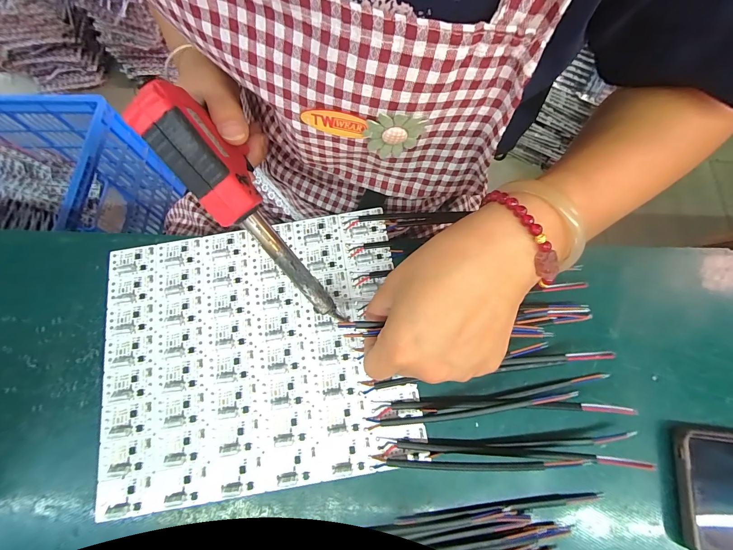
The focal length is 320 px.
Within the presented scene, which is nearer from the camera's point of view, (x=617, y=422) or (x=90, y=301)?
(x=617, y=422)

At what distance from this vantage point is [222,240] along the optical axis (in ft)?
0.92

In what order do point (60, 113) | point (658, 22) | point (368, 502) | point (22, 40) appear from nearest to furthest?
point (658, 22) → point (368, 502) → point (60, 113) → point (22, 40)

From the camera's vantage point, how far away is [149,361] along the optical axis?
10.01 inches

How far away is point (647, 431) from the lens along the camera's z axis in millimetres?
232

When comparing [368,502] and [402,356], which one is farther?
[368,502]

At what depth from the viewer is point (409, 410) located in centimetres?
24.0

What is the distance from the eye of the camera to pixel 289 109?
7.68 inches

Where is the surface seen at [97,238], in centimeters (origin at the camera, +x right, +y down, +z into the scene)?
(-23.9, -3.2, 28.5)

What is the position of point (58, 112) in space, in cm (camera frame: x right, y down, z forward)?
(-73.4, -38.6, 76.2)

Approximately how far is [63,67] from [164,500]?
1.71 m

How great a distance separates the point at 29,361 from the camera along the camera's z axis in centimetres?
25.6

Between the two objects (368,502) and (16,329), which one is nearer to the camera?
(368,502)

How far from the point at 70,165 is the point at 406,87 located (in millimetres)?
1185

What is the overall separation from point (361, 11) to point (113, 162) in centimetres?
85.5

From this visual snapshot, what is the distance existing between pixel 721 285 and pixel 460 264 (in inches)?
10.14

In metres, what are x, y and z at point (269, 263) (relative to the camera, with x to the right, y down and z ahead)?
(-0.083, -0.010, 0.274)

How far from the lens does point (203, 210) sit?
0.37 m

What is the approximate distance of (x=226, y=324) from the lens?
0.26 m

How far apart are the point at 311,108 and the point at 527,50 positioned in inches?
4.52

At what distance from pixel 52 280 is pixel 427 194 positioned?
32.6 centimetres

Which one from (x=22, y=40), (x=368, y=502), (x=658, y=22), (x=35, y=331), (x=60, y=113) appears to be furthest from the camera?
(x=22, y=40)

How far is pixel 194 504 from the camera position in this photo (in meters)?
0.23
